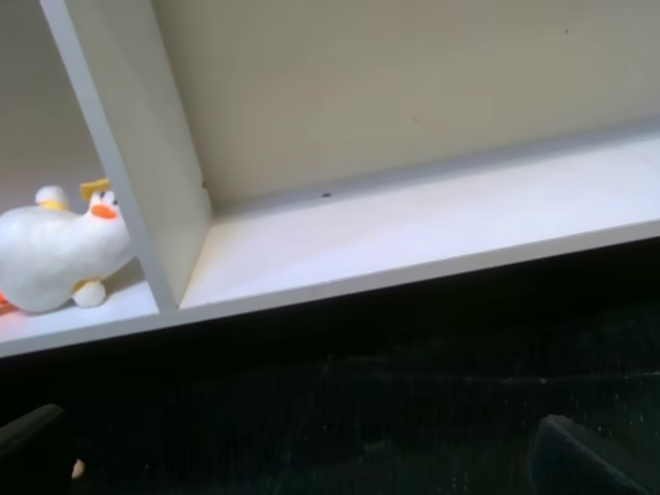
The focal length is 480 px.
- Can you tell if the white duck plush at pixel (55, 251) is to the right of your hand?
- No
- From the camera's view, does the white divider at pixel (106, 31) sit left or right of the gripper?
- Left
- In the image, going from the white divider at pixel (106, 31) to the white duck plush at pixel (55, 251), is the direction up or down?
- Down
